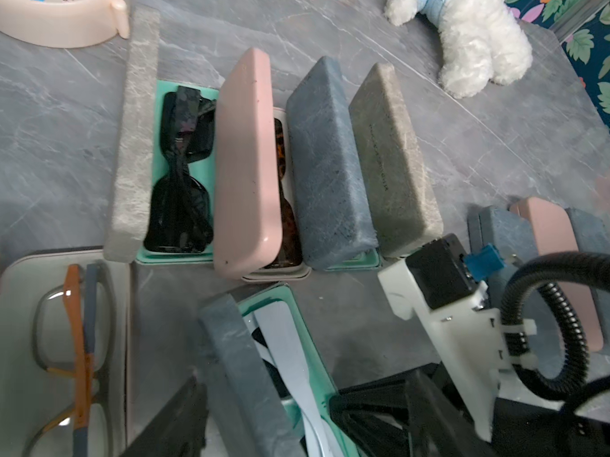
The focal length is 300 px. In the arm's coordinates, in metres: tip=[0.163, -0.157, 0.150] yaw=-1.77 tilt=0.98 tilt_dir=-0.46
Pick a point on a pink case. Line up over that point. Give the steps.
Pink case: at (248, 223)
Spot straight below the gripper: (243, 383)
Offset right in the picture ≈ -0.016 m
Offset up in the picture ≈ 0.084 m
Picture right, in the arm's axes = (cos(yaw), sin(yaw)) = (cos(-1.77), sin(-1.77)) = (-0.198, -0.980)
Picture up, in the arm's axes = (-sin(yaw), cos(yaw)) = (0.980, -0.198)
Move = offset right × picture right + offset up × picture up = -0.016 × (-0.198, -0.980) + 0.084 × (0.980, -0.198) = (0.085, -0.001) m
New position = tip + move = (0.163, -0.157) + (0.085, -0.001) = (0.248, -0.158) m
Distance to move = √(0.085² + (-0.001)²) = 0.085 m
Already lined up (within 0.02 m)? 0.085 ≥ 0.02, so no
